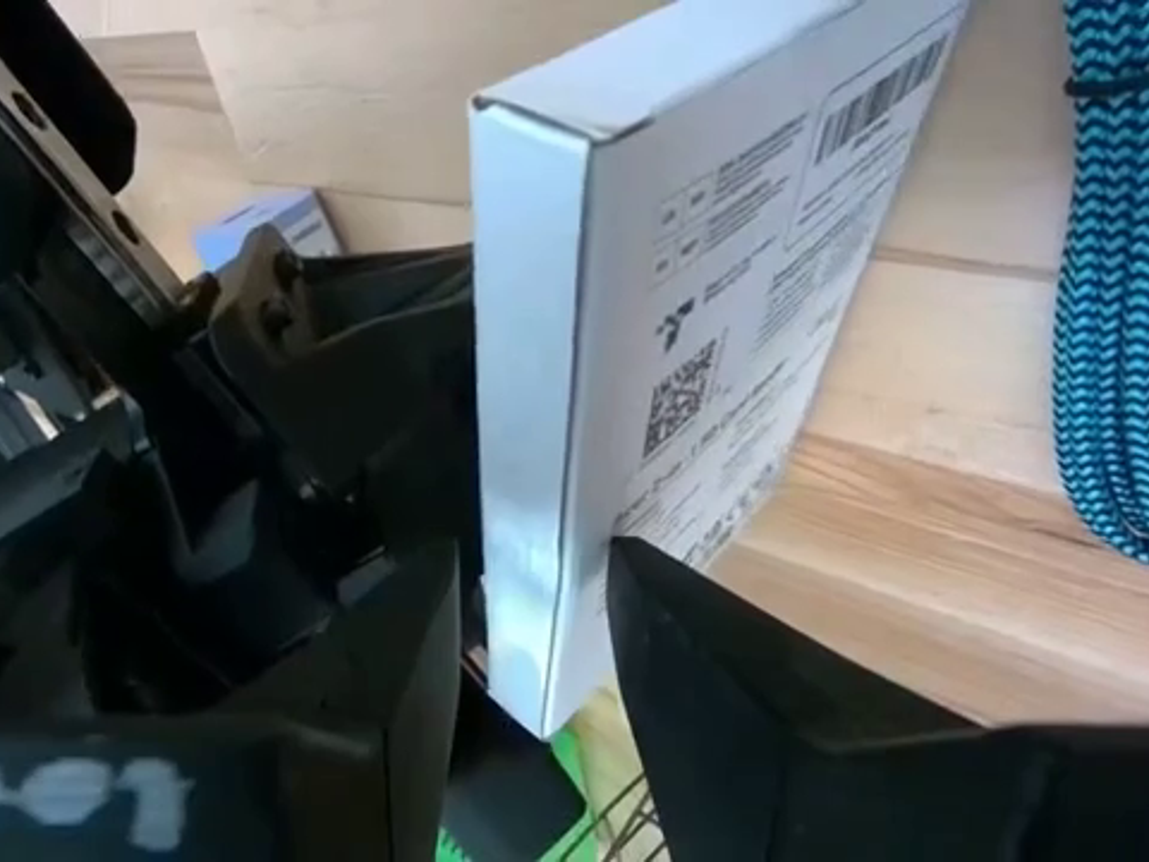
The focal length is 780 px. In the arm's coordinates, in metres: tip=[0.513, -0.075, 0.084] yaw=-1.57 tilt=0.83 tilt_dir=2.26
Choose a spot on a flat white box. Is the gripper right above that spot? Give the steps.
Flat white box: pixel (704, 360)
Where the gripper would land: (541, 574)
Offset right in the image ≈ 0.005 m
Offset up in the image ≈ 0.025 m
Image right, in the arm's axes = (cos(yaw), sin(yaw)) = (cos(-1.57), sin(-1.57)) = (0.001, -1.000)
Image up, in the arm's axes = (-sin(yaw), cos(yaw)) = (1.000, 0.001)
Move = offset right · image right + offset up · image up = 0.005 · (0.001, -1.000) + 0.025 · (1.000, 0.001) = (0.025, -0.005) m
Target = tip + move = (0.513, -0.075) + (0.025, -0.005) = (0.538, -0.080) m
Length of the move = √(0.025² + (-0.005)²) = 0.025 m
Lined up (within 0.02 m)? 0.025 ≥ 0.02, so no
